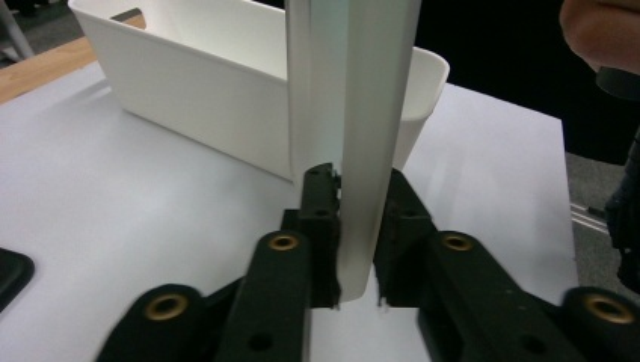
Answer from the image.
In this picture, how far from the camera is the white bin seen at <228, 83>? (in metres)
Estimated at 0.218m.

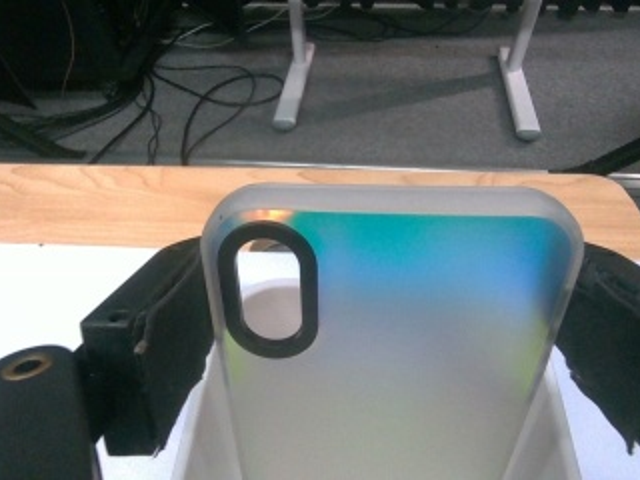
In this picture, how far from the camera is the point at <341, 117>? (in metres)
Estimated at 1.416m.

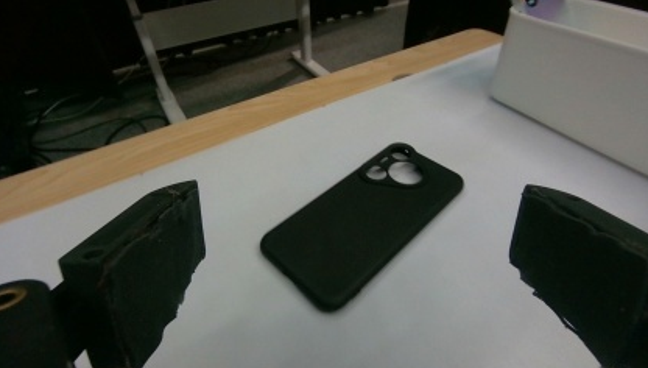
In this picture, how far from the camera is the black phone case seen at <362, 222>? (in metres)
Estimated at 0.249m.

